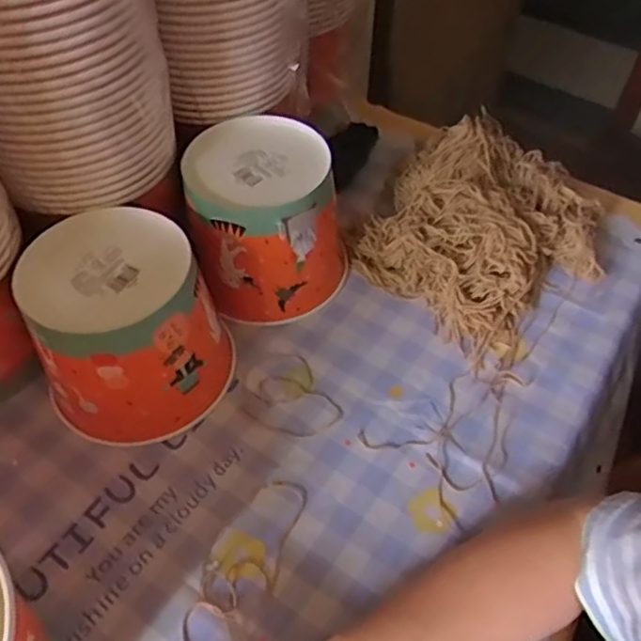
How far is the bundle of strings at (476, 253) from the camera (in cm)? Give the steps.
Edge pixels: (428, 141), (599, 278)
Actual span ≈ 22.6 cm
Apparent span = √((599 − 428)² + (278 − 141)²) = 219 px
Focal length ≈ 610 px
Depth = focal length × actual span / apparent span = 610 × 22.6 / 219 = 62.9 cm
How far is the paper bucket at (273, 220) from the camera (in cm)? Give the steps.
Edge pixels: (263, 115), (263, 325)
Actual span ≈ 19.8 cm
Apparent span = 325 − 115 = 210 px
Depth = focal length × actual span / apparent span = 610 × 19.8 / 210 = 57.5 cm
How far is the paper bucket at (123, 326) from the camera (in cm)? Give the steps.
Edge pixels: (75, 214), (171, 436)
Actual span ≈ 19.8 cm
Apparent span = √((171 − 75)² + (436 − 214)²) = 242 px
Depth = focal length × actual span / apparent span = 610 × 19.8 / 242 = 49.9 cm
